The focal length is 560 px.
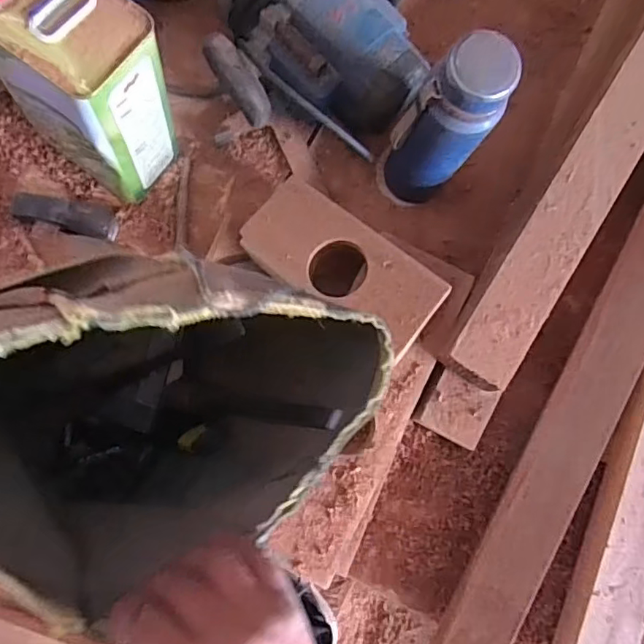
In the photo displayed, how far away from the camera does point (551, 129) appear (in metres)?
0.78

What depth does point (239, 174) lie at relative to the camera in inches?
29.26

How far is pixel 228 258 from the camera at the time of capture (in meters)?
0.69

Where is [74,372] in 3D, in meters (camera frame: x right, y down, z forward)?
(-0.290, 0.059, 0.655)

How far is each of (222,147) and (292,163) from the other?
0.09 meters

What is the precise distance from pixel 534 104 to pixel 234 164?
16.44 inches

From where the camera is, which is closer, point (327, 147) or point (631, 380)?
point (631, 380)

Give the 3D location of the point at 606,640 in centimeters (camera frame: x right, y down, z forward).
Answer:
(32.7, 36.7, 64.2)

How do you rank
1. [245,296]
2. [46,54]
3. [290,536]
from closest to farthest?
[245,296], [46,54], [290,536]

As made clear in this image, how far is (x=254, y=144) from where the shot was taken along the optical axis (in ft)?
2.42

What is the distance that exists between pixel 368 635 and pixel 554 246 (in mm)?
928

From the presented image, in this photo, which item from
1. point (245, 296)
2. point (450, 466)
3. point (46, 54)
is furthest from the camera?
point (450, 466)

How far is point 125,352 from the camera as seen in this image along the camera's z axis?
64.9 cm

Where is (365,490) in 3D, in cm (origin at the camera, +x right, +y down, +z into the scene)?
(5.0, 19.5, 64.8)

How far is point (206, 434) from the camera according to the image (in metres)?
0.57

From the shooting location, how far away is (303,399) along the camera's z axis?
0.54 metres

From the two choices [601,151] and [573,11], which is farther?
[573,11]

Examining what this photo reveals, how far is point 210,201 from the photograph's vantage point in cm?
72.4

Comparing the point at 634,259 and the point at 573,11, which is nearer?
the point at 634,259

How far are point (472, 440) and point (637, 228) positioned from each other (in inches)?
12.78

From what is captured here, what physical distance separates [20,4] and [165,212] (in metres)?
0.28

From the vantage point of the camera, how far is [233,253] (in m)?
0.69

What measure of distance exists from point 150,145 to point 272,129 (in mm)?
177
